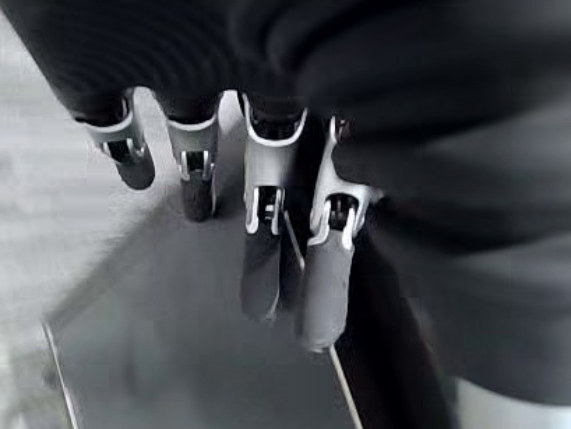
the spot at (307, 294) distance from lens: 5.2 inches.
est. distance the spot at (0, 231) to the spot at (127, 48): 26.7 inches.
the spot at (0, 231) distance from lens: 24.5 inches.
the spot at (321, 308) depth value: 5.1 inches.
the spot at (127, 48) or the spot at (345, 200) in front: The spot at (127, 48).
